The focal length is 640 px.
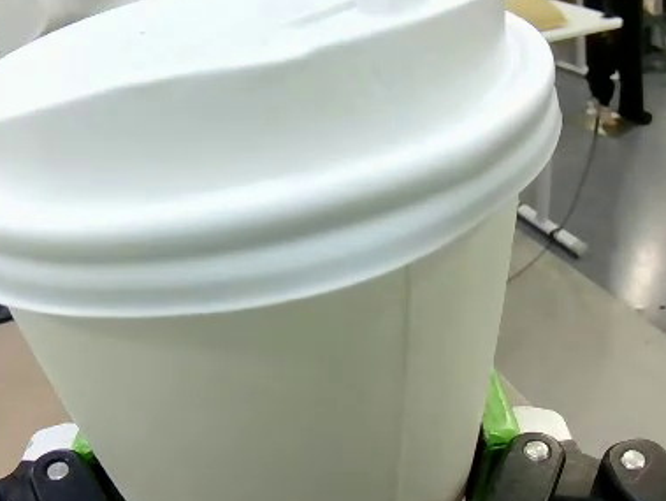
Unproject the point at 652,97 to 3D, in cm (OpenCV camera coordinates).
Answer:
(191.2, -85.8, 339.9)

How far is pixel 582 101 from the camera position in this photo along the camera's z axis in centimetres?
347.3

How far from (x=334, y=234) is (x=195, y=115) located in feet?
0.056

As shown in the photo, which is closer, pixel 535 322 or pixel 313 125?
pixel 313 125

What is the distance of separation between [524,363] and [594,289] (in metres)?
0.440

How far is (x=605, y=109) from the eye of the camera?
3317 mm

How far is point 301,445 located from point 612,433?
68.76 inches

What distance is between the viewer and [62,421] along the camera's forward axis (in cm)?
67.6

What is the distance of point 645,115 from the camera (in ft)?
10.228

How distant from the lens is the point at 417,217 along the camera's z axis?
0.063 metres

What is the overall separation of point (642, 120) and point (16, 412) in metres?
3.300

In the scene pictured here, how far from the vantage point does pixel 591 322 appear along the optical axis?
1.949m

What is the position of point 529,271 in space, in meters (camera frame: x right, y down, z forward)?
(0.706, 0.082, 2.227)

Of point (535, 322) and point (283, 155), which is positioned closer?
point (283, 155)

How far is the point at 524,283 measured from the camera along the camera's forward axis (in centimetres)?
218.4

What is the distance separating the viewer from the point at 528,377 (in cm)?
180.9

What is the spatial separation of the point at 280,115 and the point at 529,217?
2.551 m

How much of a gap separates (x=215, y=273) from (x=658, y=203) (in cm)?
278.3

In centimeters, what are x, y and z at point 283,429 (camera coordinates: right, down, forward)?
(-0.6, 2.2, 7.7)

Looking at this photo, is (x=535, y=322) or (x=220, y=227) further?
(x=535, y=322)

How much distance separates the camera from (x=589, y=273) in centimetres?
216.4
